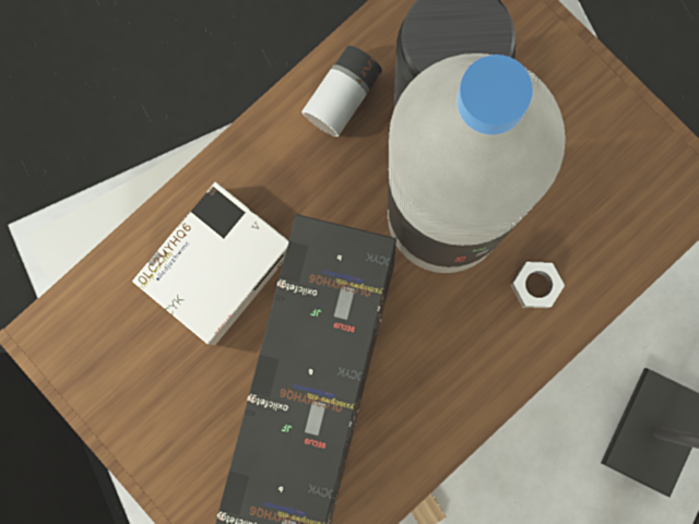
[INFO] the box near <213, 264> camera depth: 65.0 cm
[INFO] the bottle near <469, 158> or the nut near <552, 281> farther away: the nut
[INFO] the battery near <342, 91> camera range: 65.7 cm
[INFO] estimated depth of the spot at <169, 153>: 100.0 cm
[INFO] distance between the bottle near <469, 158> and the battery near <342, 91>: 27.4 cm
